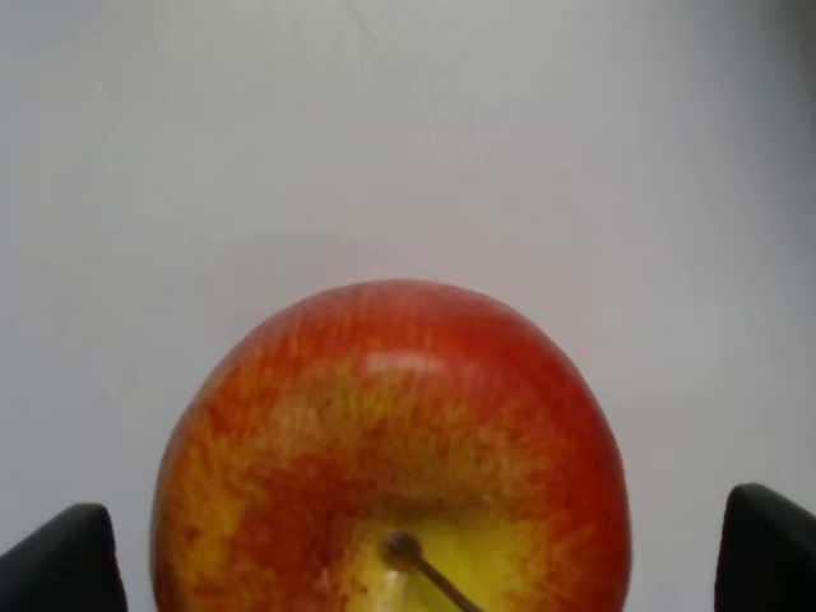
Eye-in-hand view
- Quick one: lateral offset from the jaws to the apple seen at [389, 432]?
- For the fingers to line up with the apple seen at [389, 432], the hand should shift 0.007 m to the left.
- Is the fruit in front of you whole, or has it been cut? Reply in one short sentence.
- It looks whole, though its lower part is out of frame.
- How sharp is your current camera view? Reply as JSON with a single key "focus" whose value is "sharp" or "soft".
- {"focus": "soft"}
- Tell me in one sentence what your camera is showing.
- A red and yellow apple with a brown stem sits on a pale, plain surface, with dark gripper tips at the lower left and right edges.
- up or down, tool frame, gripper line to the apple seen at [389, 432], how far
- To line the gripper up with the apple seen at [389, 432] in its own frame, it must move 0.017 m up.
